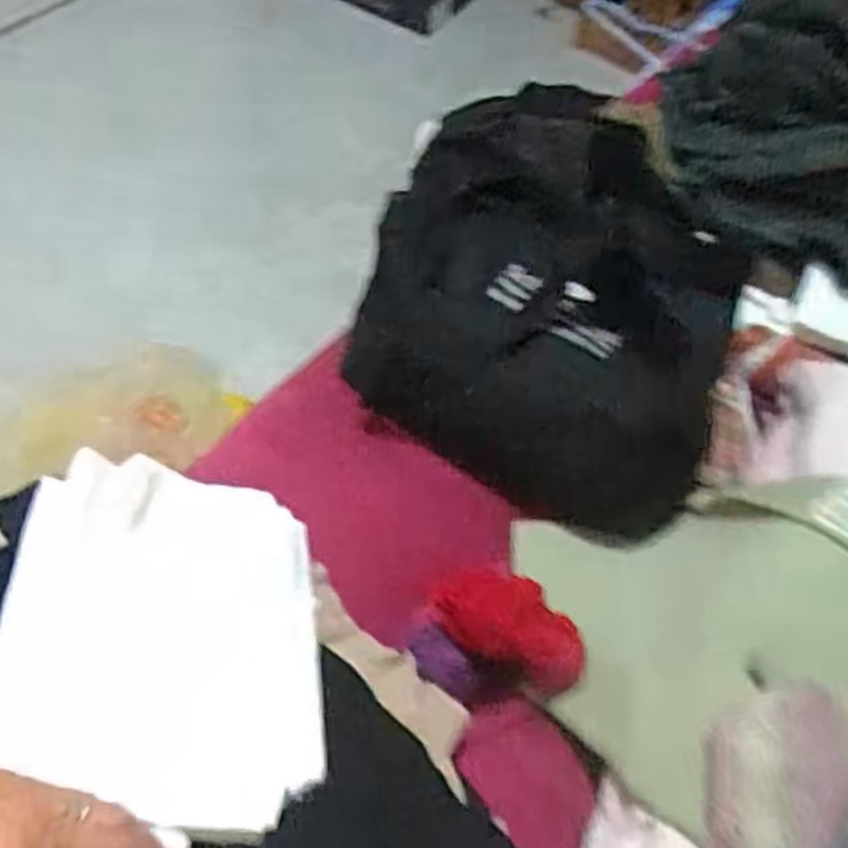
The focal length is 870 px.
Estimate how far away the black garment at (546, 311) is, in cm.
77.6
